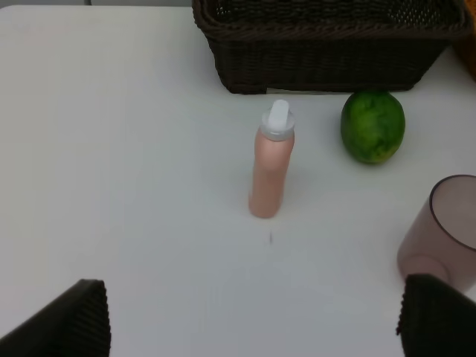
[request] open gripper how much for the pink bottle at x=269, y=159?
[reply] 1.1 inches
